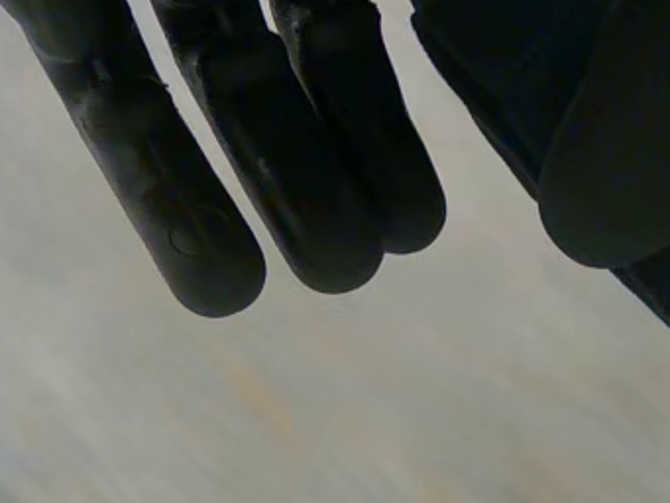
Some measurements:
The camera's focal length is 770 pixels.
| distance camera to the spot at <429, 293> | 0.563 metres |
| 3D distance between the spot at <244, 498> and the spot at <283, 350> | 0.111 metres |
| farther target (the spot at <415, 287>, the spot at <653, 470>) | the spot at <415, 287> |
